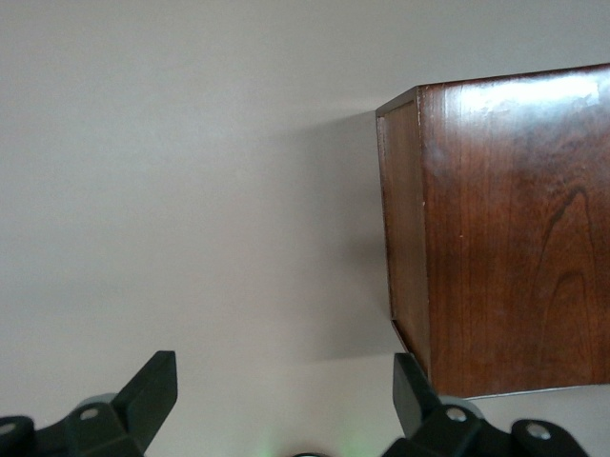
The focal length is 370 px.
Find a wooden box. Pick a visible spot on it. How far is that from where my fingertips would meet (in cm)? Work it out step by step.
Where the fingertips would meet: pixel (284, 372), depth ~ 16.4 cm
Wooden box: pixel (505, 229), depth ~ 37.6 cm
Forward = object depth - fingertip depth = 37.6 - 16.4 = 21.2 cm
Right of the fingertips ~ 21.3 cm
Down from the fingertips ~ -6.5 cm
Total distance = sqrt(forward**2 + right**2 + down**2) = sqrt(21.2**2 + 21.3**2 + (-6.5)**2) = 30.7 cm
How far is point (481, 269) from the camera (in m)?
0.39
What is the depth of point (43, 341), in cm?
62.8
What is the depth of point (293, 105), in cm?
55.3
